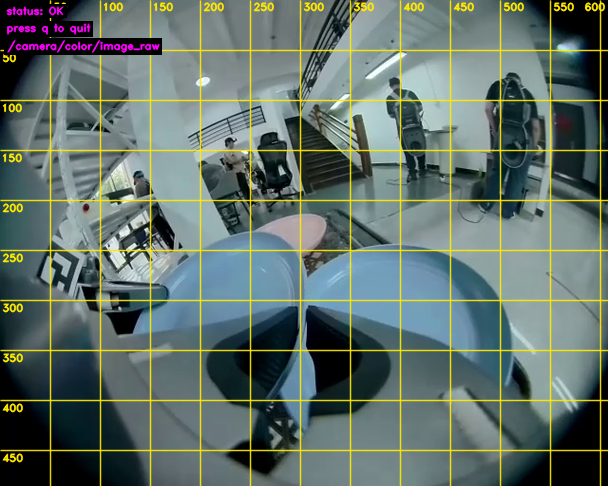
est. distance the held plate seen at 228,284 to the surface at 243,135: 6.8 m
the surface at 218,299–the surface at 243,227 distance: 2.0 m
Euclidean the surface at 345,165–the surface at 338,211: 3.0 m
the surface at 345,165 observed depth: 3.0 m
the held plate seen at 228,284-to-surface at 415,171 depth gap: 1.9 m
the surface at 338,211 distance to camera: 0.5 m
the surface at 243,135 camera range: 4.9 m
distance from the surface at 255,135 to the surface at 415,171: 5.8 m
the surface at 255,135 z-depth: 5.0 m
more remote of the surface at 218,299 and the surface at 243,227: the surface at 243,227
